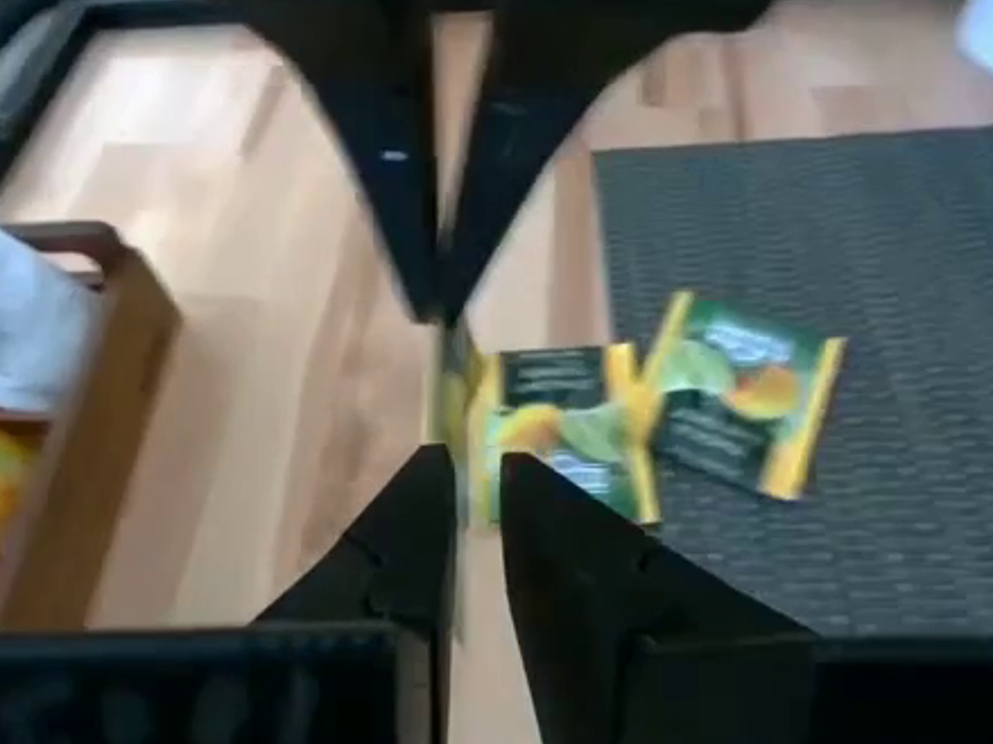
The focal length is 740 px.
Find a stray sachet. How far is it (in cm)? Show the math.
Pixel: (738, 372)
Endpoints: (646, 369), (819, 421)
Apparent size = √((819 − 646)² + (421 − 369)²) = 181 px
Actual size ≈ 6.6 cm
Depth = focal length × actual size ÷ apparent size = 740 × 6.6 ÷ 181 = 27.0 cm
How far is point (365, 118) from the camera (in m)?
0.11
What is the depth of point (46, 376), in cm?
28.2
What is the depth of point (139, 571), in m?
0.28
